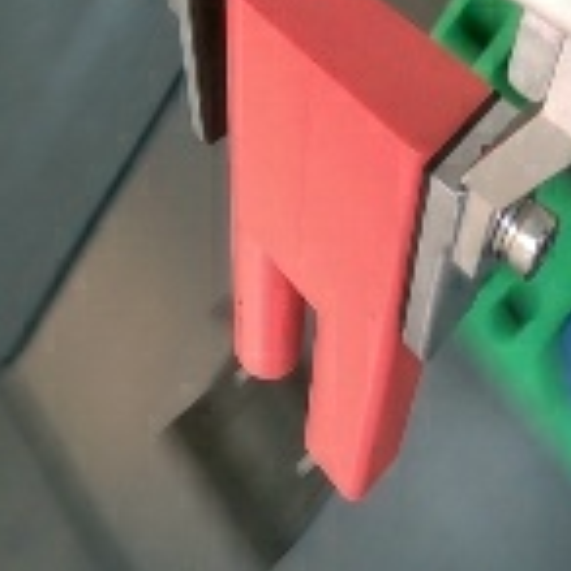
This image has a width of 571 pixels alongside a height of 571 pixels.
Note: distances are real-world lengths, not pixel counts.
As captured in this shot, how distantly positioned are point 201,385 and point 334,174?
16.35 inches

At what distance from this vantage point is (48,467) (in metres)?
0.57

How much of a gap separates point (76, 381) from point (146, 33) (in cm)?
24.7

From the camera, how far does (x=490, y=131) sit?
0.11 metres

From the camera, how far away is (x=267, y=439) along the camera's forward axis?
491 millimetres

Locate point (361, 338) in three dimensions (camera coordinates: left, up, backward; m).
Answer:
(-0.018, -0.009, -0.144)

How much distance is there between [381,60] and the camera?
4.80 inches

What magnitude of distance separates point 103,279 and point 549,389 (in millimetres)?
390

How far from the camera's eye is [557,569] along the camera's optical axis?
0.41 m

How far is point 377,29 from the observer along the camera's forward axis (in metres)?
0.13

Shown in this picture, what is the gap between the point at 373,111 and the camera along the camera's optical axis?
11.4 centimetres

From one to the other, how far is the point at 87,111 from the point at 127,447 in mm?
227

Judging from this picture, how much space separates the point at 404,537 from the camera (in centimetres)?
45.3

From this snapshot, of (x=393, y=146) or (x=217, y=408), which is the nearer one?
(x=393, y=146)

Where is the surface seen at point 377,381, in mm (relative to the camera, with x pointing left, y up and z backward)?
(-22, -17, -147)

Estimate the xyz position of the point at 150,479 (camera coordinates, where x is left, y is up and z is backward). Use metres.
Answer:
(0.120, -0.129, -0.539)

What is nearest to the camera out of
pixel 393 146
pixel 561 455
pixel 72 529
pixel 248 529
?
pixel 393 146

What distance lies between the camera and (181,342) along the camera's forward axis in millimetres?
536

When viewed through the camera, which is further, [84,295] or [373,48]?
[84,295]

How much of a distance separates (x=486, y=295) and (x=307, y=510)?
0.622ft

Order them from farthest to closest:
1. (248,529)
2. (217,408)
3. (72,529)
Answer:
(72,529) → (217,408) → (248,529)

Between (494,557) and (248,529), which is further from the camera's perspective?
(248,529)

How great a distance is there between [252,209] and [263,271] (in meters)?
0.02
